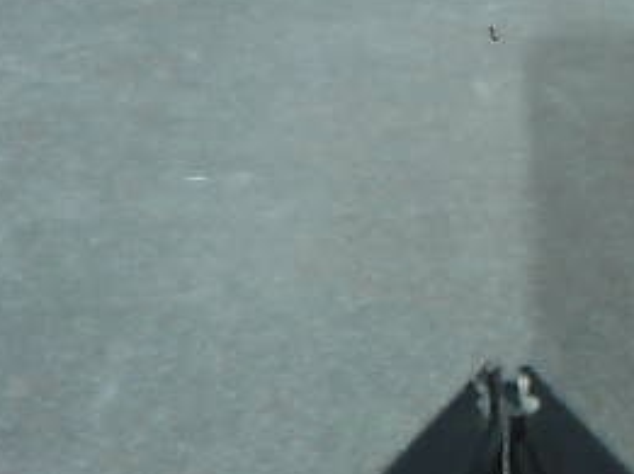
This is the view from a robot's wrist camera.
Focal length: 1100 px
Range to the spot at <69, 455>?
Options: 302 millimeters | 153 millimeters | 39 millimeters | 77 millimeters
302 millimeters
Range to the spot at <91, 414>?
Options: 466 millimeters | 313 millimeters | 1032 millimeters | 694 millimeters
313 millimeters
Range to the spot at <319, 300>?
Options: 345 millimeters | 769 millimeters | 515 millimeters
345 millimeters
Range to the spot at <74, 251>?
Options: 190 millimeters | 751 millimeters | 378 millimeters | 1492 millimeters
378 millimeters
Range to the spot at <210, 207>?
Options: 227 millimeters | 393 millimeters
393 millimeters
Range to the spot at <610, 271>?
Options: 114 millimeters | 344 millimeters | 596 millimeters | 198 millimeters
344 millimeters
